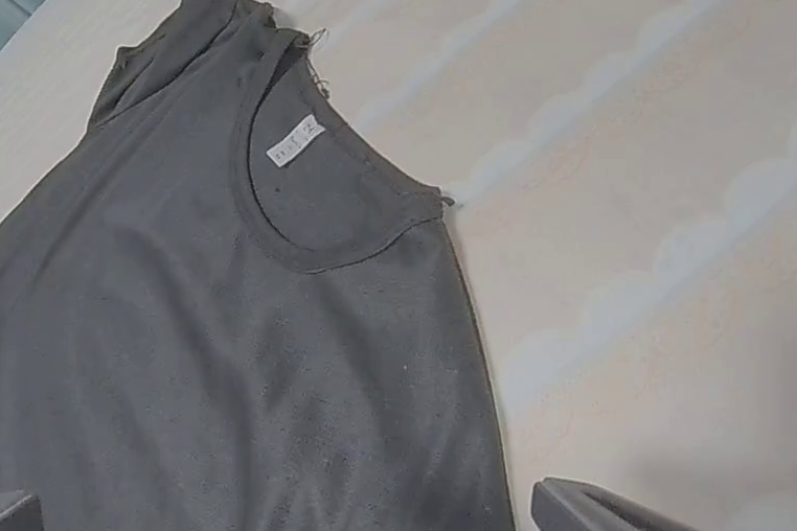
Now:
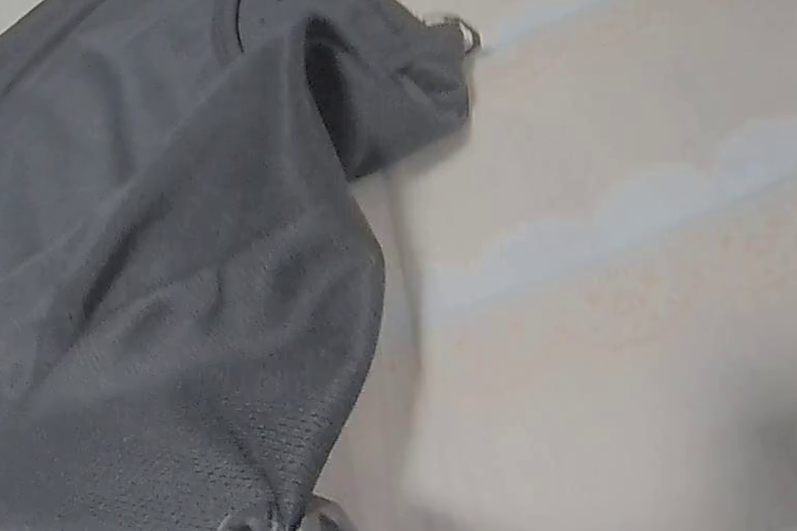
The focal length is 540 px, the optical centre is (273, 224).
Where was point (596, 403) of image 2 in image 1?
[604, 454]
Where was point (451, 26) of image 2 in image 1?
[434, 189]
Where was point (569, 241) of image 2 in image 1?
[562, 346]
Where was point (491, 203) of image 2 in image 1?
[502, 328]
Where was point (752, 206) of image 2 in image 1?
[682, 293]
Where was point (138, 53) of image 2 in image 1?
[172, 229]
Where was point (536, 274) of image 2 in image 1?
[544, 375]
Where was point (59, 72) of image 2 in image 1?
[96, 250]
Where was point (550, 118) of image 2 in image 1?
[530, 252]
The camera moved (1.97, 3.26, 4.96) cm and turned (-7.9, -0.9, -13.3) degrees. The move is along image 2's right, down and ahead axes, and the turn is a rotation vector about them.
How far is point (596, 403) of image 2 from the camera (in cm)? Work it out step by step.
Match in image 1: (604, 454)
Lens distortion: too large to triangulate
Depth by eye: about 8.9 cm
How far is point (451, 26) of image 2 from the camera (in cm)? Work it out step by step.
Match in image 1: (434, 189)
Lens distortion: too large to triangulate
Depth by eye: about 15.9 cm
